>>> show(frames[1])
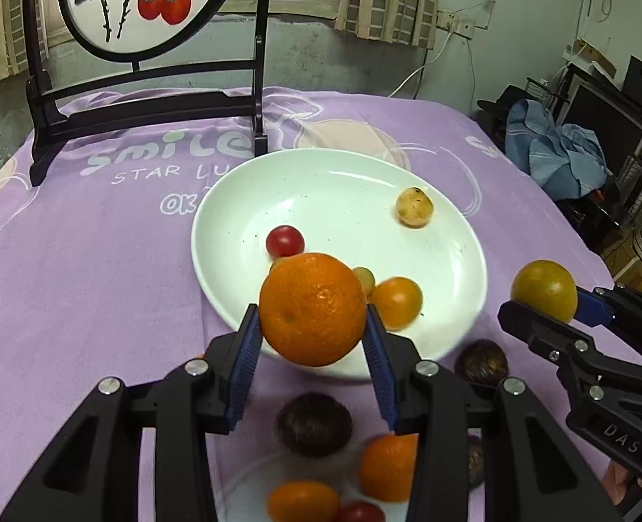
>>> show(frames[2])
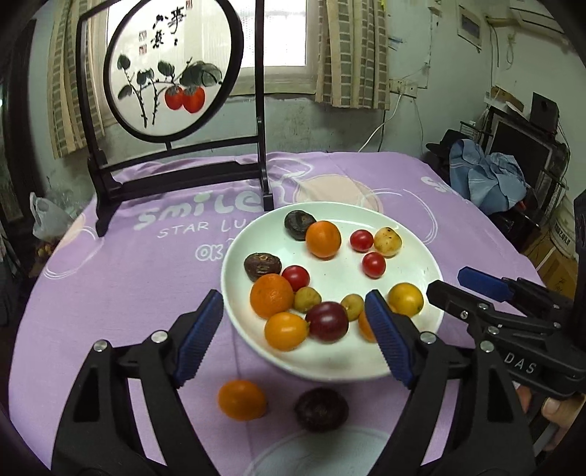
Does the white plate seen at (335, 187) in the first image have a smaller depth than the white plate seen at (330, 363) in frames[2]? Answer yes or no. No
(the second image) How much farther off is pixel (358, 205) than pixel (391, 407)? 0.220 m
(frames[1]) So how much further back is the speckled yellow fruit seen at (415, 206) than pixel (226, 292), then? 0.078 m
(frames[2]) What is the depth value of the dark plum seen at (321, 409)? 0.134 m
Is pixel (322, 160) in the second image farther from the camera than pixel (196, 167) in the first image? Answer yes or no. Yes
